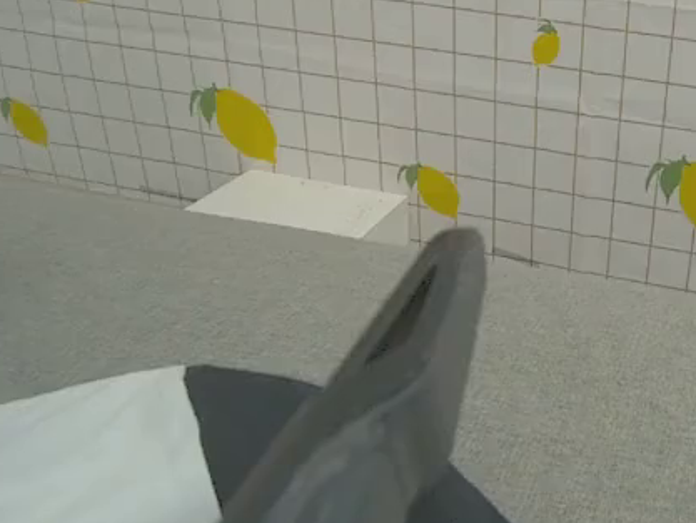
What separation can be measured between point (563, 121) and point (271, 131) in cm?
39.2

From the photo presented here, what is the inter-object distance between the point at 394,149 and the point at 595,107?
26.7cm

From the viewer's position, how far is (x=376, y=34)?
0.99 meters

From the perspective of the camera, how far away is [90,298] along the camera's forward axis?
455mm

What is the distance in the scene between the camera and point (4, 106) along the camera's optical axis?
1.32 meters

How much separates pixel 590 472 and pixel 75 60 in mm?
1069

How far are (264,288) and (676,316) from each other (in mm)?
212

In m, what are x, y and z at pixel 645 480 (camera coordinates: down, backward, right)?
(0.085, -0.306, 0.110)

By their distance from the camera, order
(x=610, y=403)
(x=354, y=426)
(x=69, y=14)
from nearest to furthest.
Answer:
(x=354, y=426) → (x=610, y=403) → (x=69, y=14)

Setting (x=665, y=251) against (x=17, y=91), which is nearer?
(x=665, y=251)

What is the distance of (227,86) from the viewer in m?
1.12

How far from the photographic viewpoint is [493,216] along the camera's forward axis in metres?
1.03

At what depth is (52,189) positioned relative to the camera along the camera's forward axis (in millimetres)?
592

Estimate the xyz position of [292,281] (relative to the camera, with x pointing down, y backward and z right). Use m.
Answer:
(0.009, -0.460, -0.026)

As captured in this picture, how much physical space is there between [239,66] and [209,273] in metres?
0.68

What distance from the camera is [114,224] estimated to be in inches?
21.08

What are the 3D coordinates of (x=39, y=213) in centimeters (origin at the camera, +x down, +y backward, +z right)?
(-3.1, -55.5, -17.3)

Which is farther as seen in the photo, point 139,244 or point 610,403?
point 139,244

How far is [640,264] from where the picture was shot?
948mm

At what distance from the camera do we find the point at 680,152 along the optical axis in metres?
0.87

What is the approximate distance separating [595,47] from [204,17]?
0.49 meters

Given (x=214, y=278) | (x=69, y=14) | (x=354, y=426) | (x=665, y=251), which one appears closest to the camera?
(x=354, y=426)

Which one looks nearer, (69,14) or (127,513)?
(127,513)
